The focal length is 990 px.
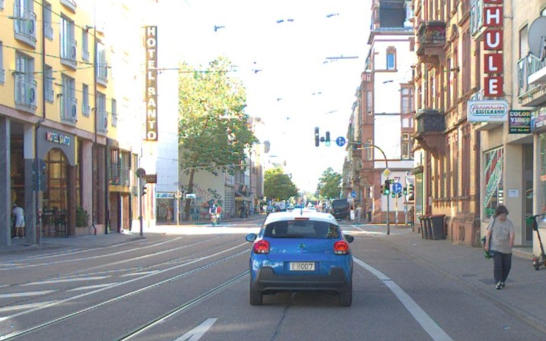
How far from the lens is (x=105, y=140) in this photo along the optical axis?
2248 inches

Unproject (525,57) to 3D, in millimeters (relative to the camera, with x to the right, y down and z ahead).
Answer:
(6238, -2658, 24262)

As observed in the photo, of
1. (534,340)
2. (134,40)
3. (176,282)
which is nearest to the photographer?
(534,340)

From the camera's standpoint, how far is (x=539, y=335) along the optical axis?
41.4ft

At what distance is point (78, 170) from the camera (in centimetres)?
5835

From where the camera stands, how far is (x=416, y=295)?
17785 millimetres

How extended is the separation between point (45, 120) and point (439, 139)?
17612mm

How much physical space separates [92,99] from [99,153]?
13.5 ft

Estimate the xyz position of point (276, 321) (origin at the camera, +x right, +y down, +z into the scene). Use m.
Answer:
(0.04, 1.99, 13.58)

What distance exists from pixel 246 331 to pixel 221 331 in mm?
316

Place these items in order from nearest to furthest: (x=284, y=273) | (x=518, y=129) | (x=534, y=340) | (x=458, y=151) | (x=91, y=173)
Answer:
(x=534, y=340) < (x=284, y=273) < (x=518, y=129) < (x=458, y=151) < (x=91, y=173)

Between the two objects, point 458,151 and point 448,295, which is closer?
point 448,295

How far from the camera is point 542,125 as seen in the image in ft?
80.5

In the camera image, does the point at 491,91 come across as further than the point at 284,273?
Yes

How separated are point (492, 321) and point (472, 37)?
20544mm

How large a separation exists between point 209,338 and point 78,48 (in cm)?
4029

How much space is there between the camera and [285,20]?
23.7 meters

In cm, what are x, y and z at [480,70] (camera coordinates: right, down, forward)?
(737, -338, 3497)

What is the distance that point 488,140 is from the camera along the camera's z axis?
3353 centimetres

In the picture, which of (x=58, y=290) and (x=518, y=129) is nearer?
(x=58, y=290)

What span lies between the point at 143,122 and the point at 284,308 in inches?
2132

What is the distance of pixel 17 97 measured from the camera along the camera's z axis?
134 feet

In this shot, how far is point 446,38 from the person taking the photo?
4438 cm
